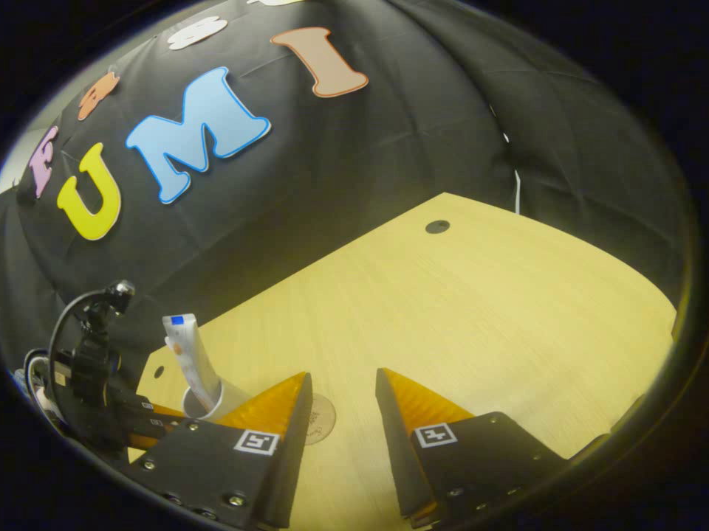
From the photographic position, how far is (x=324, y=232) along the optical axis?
0.579 meters

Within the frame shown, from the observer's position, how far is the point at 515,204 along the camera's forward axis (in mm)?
640

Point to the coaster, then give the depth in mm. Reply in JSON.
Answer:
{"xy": [323, 417], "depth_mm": 209}

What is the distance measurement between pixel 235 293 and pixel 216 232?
0.656 ft

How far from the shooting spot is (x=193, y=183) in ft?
1.494

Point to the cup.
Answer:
(222, 405)

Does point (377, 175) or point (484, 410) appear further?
point (377, 175)

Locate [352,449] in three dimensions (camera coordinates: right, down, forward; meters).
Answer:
(0.005, 0.196, 0.167)

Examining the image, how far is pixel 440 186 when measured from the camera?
1.944 ft

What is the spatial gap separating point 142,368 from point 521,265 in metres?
1.089

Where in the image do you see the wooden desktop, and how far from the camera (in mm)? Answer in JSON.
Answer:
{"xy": [489, 310], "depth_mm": 262}

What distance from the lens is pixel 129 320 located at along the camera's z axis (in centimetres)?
53.0

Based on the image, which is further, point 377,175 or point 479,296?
point 377,175

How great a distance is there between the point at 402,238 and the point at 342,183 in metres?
0.197

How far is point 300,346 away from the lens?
13.16 inches

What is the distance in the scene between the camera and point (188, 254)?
526mm

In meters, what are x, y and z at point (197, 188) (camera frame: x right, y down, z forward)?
(-0.360, -0.221, 0.463)

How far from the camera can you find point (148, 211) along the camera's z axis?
1.491 ft

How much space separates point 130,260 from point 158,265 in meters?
0.115

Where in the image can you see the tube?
(190, 358)

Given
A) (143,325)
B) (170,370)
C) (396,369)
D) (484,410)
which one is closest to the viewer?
(484,410)
